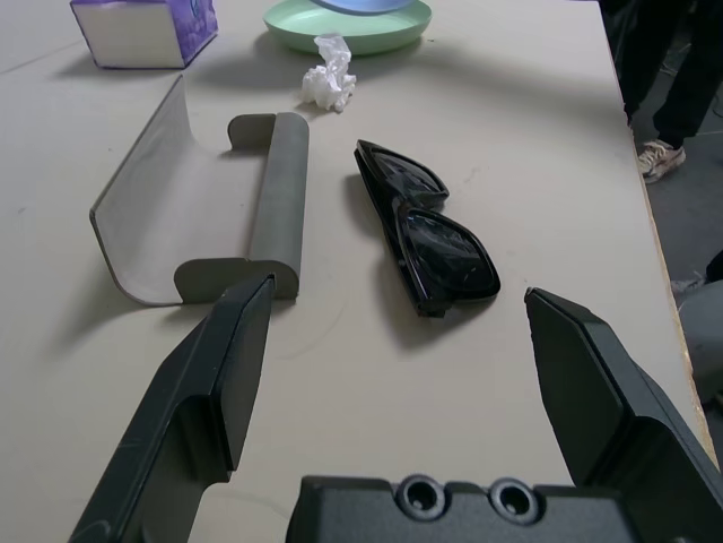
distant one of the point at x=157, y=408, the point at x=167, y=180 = point at x=167, y=180
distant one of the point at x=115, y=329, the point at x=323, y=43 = point at x=323, y=43
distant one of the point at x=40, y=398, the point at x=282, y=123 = point at x=282, y=123
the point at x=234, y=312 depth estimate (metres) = 0.101
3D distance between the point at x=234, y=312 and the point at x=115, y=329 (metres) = 0.143
